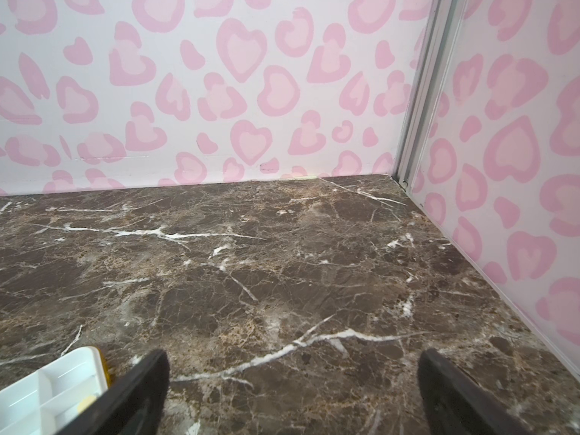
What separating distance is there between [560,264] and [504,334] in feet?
0.383

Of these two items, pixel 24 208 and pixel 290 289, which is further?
pixel 24 208

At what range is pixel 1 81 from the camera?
0.370m

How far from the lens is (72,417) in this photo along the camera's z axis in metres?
0.166

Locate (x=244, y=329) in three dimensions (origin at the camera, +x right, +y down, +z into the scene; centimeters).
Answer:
(-4.2, 9.5, 23.2)

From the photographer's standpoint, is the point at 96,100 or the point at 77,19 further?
the point at 96,100

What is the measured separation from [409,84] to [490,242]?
0.273 m

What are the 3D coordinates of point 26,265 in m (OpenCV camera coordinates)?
(-0.303, 0.052, 0.292)

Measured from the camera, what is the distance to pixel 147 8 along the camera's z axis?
1.147ft

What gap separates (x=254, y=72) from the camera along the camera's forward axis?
15.92 inches

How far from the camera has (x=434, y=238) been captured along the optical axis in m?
0.337

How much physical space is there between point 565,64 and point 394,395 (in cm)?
34.5

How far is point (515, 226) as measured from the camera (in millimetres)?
317

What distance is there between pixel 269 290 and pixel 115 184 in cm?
37.9

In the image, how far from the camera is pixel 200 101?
1.364 feet

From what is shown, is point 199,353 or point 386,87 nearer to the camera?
point 199,353

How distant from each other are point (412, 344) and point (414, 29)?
1.403ft

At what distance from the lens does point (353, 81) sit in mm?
428

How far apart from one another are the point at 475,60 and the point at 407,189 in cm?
22.2

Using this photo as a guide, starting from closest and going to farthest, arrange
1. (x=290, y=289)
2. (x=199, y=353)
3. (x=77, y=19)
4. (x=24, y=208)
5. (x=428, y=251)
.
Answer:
(x=199, y=353) < (x=290, y=289) < (x=428, y=251) < (x=77, y=19) < (x=24, y=208)

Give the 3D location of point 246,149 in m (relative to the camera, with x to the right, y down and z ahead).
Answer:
(-0.080, -0.115, 0.465)

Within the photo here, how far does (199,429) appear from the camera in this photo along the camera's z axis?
17.4cm

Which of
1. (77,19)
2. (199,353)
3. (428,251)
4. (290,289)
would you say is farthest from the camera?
(77,19)
